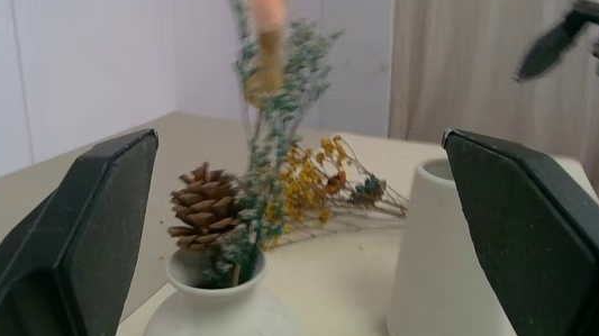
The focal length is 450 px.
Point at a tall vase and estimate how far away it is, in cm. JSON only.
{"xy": [239, 327], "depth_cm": 24.7}
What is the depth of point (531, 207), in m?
0.073
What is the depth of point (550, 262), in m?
0.068
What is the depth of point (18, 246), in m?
0.062
